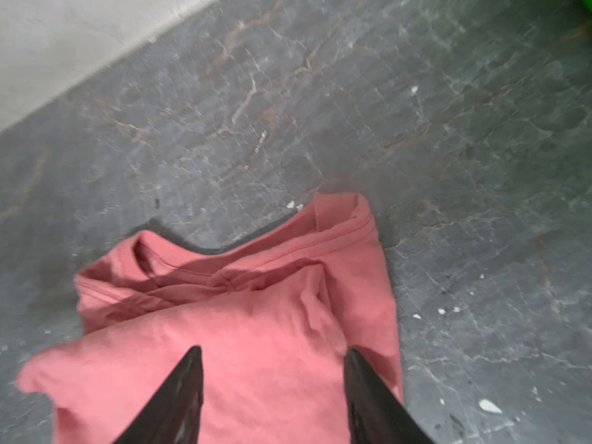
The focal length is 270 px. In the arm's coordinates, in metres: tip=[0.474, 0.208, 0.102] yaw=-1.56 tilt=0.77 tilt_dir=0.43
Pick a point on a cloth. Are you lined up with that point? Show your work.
Cloth: pixel (276, 303)
Where the gripper would land if it went straight down: (308, 329)
Gap right in the image ≈ -0.018 m
Gap up in the image ≈ 0.012 m
Image right, in the arm's axes = (cos(yaw), sin(yaw)) = (cos(-1.56), sin(-1.56)) = (0.011, -1.000)
Image up, in the arm's axes = (-sin(yaw), cos(yaw)) = (1.000, 0.011)
Move = gap right × image right + gap up × image up = -0.018 × (0.011, -1.000) + 0.012 × (1.000, 0.011) = (0.012, 0.018) m
New position = tip + move = (0.474, 0.208) + (0.012, 0.018) = (0.486, 0.226) m
Distance to move = √(0.012² + 0.018²) = 0.022 m
Lined up (within 0.02 m)? 0.022 ≥ 0.02, so no
